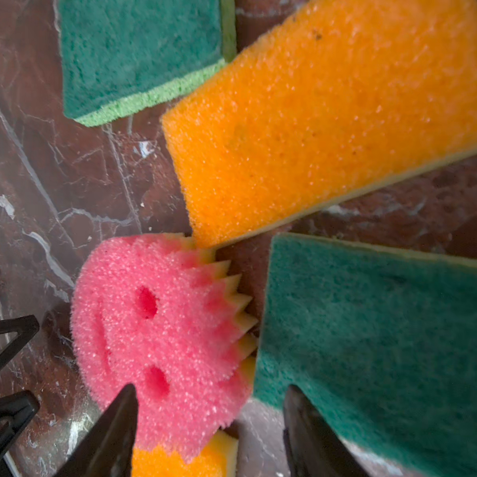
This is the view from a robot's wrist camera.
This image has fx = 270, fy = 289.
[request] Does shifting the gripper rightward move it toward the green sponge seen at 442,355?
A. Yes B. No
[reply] A
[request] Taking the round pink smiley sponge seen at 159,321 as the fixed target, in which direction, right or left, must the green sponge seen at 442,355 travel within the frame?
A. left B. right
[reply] A
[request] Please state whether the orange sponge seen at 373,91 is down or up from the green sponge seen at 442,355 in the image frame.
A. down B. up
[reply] B
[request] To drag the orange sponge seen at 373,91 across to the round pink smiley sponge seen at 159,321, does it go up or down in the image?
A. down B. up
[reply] A
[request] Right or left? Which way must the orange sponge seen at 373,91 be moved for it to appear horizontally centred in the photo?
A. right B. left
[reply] B
